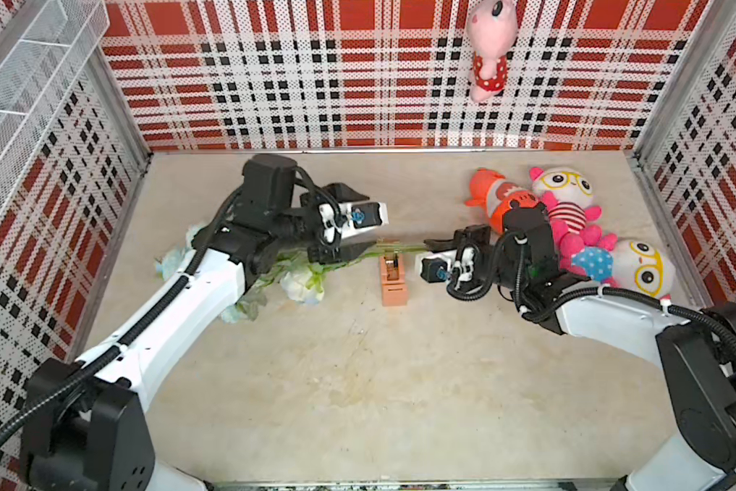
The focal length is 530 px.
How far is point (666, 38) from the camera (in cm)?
104.8
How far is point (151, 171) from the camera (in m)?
1.234
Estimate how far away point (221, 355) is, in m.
0.930
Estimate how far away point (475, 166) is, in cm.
124.3
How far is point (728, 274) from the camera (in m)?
0.999
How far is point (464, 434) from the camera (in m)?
0.844
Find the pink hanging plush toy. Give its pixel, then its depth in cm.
(491, 22), 91.4 cm
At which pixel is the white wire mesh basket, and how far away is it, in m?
(58, 45), 0.796 m
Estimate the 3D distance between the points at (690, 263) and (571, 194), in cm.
29.7
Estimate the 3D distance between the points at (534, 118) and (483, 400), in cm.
66.3
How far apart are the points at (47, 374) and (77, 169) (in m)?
0.689
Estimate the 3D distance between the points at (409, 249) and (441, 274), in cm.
13.0
